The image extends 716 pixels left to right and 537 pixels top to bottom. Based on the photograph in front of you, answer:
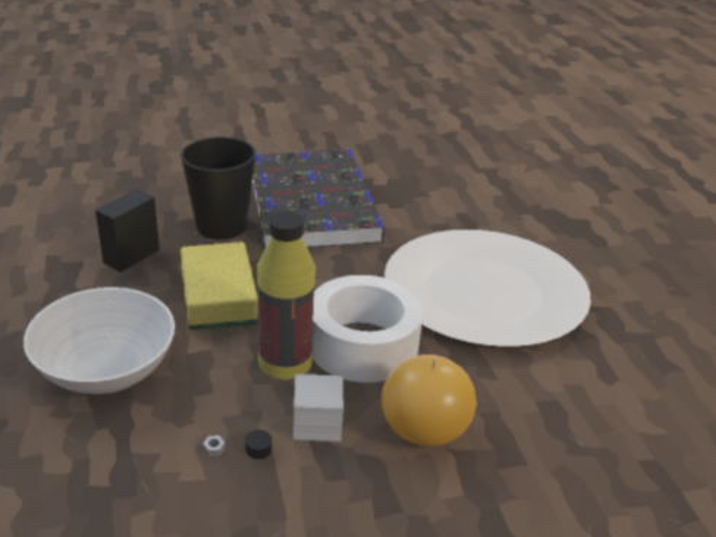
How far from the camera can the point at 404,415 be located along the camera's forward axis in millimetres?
682

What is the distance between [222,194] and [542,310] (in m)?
0.38

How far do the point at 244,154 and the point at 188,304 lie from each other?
9.56 inches

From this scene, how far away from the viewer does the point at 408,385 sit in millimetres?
684

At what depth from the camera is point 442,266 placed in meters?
0.95

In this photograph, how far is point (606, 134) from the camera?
4.174ft

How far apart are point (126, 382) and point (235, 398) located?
0.341ft

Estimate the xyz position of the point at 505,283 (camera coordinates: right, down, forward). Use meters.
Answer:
(0.160, 0.018, 0.926)

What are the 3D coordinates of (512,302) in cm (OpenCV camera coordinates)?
(16.3, 3.8, 89.7)

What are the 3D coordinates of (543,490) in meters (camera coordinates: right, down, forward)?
(0.151, 0.184, 0.688)

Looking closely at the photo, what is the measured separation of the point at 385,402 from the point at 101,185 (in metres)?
0.57

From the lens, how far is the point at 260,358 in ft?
2.56

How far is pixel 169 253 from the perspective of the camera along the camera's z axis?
945mm

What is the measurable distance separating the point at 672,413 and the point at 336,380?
31.0 cm

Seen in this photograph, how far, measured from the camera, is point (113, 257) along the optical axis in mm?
898

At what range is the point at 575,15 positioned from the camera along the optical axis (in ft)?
5.72

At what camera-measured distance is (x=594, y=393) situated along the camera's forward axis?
2.597ft
